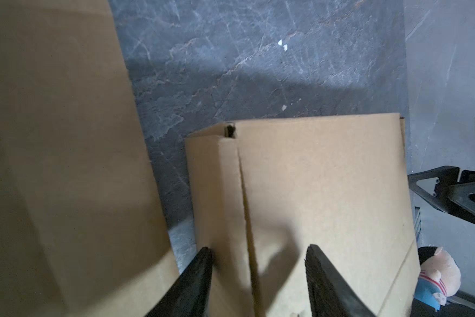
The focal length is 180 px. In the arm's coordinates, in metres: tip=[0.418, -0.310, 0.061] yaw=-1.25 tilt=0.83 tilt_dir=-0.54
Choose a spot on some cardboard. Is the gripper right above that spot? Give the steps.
Cardboard: at (293, 183)
Where the gripper would land: (258, 259)
Gap right in the picture ≈ 0.018 m
Gap up in the picture ≈ 0.035 m
Picture right, in the arm's axes = (cos(yaw), sin(yaw)) = (cos(-1.25), sin(-1.25)) = (0.315, -0.949)
Picture up, in the arm's axes = (-sin(yaw), cos(yaw)) = (0.949, 0.315)
Move = gap right × picture right + gap up × picture up = 0.018 × (0.315, -0.949) + 0.035 × (0.949, 0.315) = (0.039, -0.006) m
New position = tip + move = (0.418, -0.310) + (0.039, -0.006) = (0.457, -0.316) m
Distance to move = √(0.039² + (-0.006)²) = 0.039 m
Lined up (within 0.02 m)? 0.039 ≥ 0.02, so no
